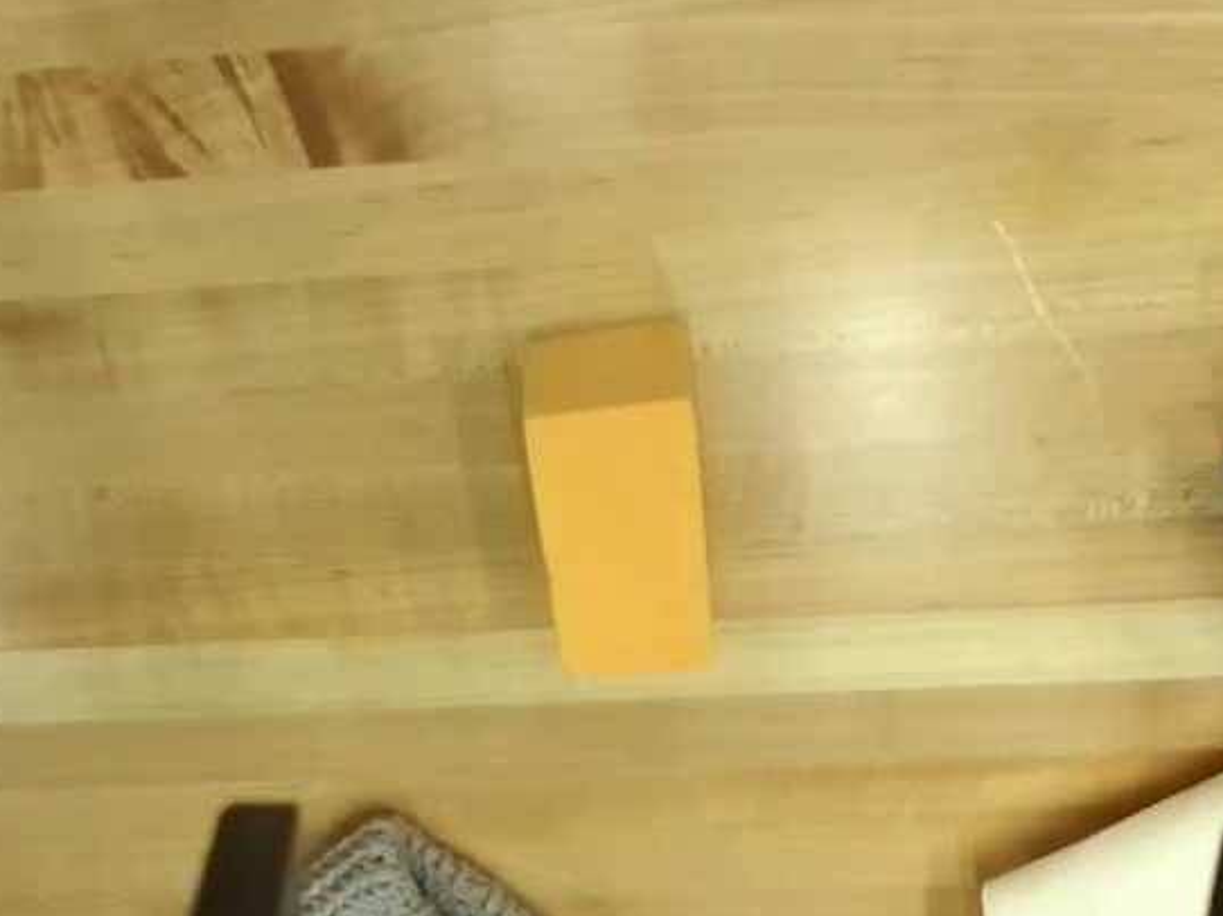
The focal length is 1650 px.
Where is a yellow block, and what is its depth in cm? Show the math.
Pixel: (635, 522)
Edges: (601, 327), (631, 673)
Size in pixels = sqrt((631 - 601)**2 + (673 - 327)**2) = 347 px
True size ~ 8.1 cm
Depth = focal length * true size / size in pixels = 1650 * 8.1 / 347 = 38.5 cm
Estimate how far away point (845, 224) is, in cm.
36.5
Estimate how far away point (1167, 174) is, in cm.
35.4
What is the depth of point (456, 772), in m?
0.472
